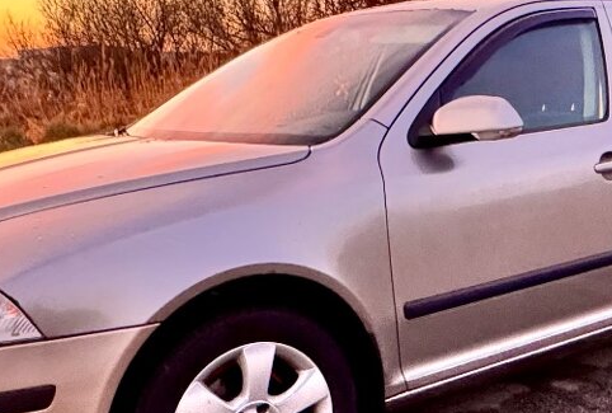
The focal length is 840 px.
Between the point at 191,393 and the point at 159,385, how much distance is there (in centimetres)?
11

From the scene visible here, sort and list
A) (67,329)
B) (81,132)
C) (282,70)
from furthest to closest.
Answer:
(81,132) > (282,70) > (67,329)

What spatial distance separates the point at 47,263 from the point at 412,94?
1.29 meters

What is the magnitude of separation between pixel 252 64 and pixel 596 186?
60.6 inches

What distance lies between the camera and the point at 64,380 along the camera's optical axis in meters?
2.10

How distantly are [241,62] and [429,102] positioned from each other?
1265 mm

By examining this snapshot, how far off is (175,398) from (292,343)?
37 cm

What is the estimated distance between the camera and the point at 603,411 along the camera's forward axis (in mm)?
3270

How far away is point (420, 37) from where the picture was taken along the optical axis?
10.0 ft

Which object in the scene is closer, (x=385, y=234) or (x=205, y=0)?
(x=385, y=234)

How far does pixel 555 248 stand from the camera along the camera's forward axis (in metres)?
2.99

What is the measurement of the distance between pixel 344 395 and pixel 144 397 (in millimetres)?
638

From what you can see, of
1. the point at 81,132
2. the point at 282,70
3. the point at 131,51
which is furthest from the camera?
the point at 131,51

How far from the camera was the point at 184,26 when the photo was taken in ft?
60.0

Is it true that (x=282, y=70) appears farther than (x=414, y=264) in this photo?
Yes

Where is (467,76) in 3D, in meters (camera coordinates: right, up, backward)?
(0.57, 0.46, -2.92)

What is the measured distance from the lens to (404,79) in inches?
111

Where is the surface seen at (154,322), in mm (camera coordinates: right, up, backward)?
(-387, -292, -2173)

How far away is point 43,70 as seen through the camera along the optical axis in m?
14.2

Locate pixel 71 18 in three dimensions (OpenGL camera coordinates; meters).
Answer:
(-5.20, 4.19, -18.56)

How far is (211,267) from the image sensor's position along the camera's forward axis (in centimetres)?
224

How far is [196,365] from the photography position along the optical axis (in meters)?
2.25

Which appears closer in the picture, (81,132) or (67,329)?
(67,329)
